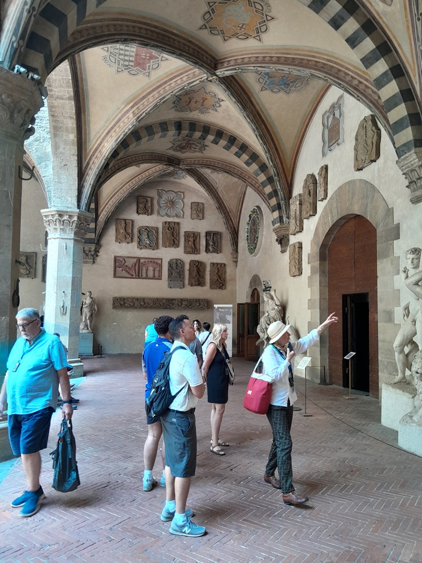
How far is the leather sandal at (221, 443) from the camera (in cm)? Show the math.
Opposite edges: (210, 447), (229, 445)
Actual size: about 25.8 cm
Size in the image = sqrt((229 - 210)^2 + (447 - 445)^2) = 19 px
Focal length: about 420 px
Distance from the camera = focal length * actual size / size in the image = 420 * 25.8 / 19 = 570.3 cm
